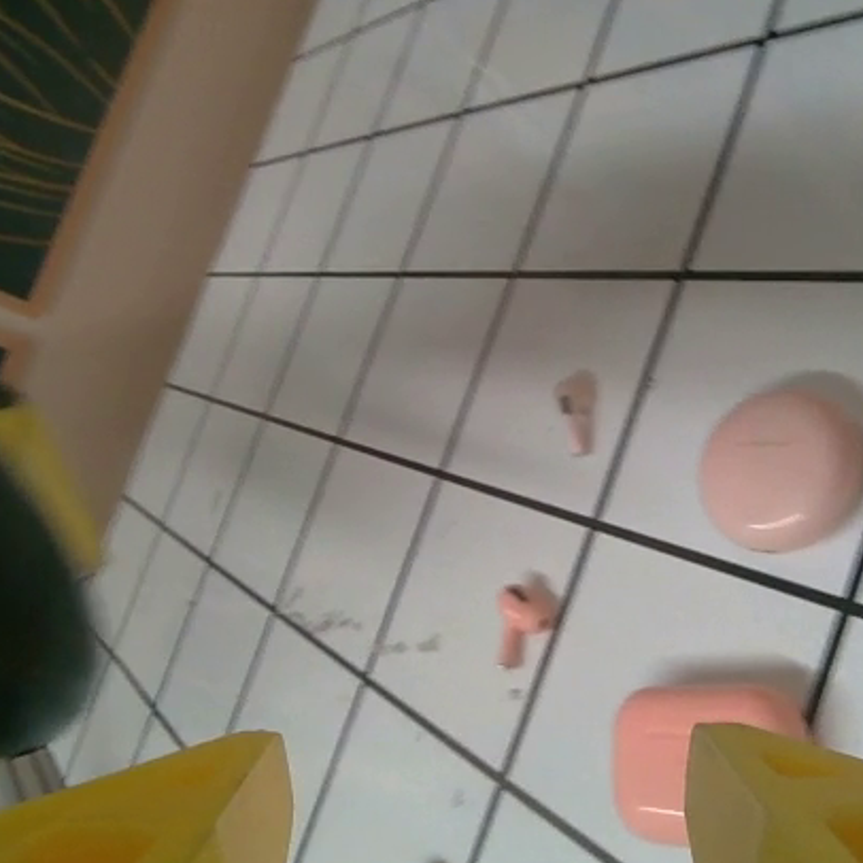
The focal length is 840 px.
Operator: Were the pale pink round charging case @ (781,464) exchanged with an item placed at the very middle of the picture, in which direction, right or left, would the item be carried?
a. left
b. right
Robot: b
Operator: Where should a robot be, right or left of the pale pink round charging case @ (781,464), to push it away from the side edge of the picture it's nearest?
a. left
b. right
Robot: b
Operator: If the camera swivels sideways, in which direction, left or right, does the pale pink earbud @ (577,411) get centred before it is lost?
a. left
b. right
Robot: b
